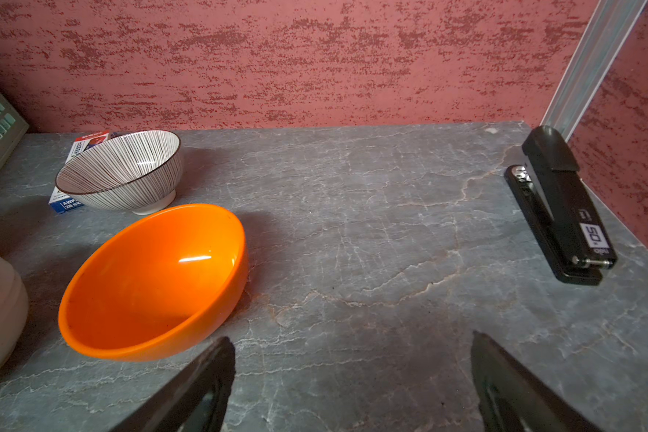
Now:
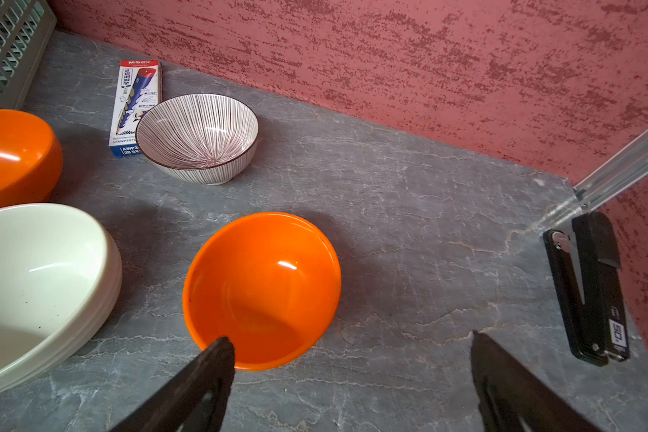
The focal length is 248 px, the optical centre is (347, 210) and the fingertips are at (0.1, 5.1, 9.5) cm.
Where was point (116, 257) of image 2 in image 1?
[17, 292]
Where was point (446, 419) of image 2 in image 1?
[404, 386]
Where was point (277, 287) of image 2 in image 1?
[184, 283]
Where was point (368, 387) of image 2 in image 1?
[305, 370]
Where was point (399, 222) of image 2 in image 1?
[343, 200]
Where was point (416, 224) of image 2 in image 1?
[360, 198]
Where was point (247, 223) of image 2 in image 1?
[148, 223]
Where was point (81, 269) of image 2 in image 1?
out of view
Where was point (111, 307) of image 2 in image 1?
[11, 347]
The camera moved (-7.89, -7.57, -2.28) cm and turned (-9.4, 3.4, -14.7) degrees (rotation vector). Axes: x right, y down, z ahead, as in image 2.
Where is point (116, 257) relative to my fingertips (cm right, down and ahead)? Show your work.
Match in image 1: (17, 292)
Lens distortion: small
Corrected for the turn = (17, 292) rotated by (9.4, -3.4, 14.7) degrees = (-28, 161)
Disparity in x = -28 - 116 = -144 px
Pixels from centre = -28 - 347 = -375 px
Depth = (focal length * move right - pixels from centre * move ahead) / disparity = (248 * (-7.89) - (-375) * (-2.28)) / (-144) = (-1956.72 - 855) / (-144) = -2811.72 / (-144) = 19.5 cm
Right of the camera ~ -18.2 cm
Down from the camera ~ 3.5 cm
From the fingertips = (right, down, depth) - fingertips = (-18.2, 3.5, 19.5) - (0.1, 5.1, 9.5) = (-18.3, -1.6, 10.0) cm
Would the fingertips close on that exact spot? no
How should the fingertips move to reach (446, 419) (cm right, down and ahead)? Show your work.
Match in image 1: (404, 386)
Lens distortion: small
Corrected for the turn = (404, 386) rotated by (9.4, -3.4, 14.7) degrees = (347, 336)
Disparity in x = 347 - 446 = -99 px
Pixels from centre = 347 - 347 = 0 px
Depth = (focal length * move right - pixels from centre * move ahead) / disparity = (248 * (-7.89) - 0 * (-2.28)) / (-99) = (-1956.72 - 0) / (-99) = -1956.72 / (-99) = 19.8 cm
Right of the camera ~ 7.9 cm
Down from the camera ~ 15.7 cm
From the fingertips = (right, down, depth) - fingertips = (7.9, 15.7, 19.8) - (0.1, 5.1, 9.5) = (7.8, 10.6, 10.3) cm
Would the fingertips close on that exact spot? no
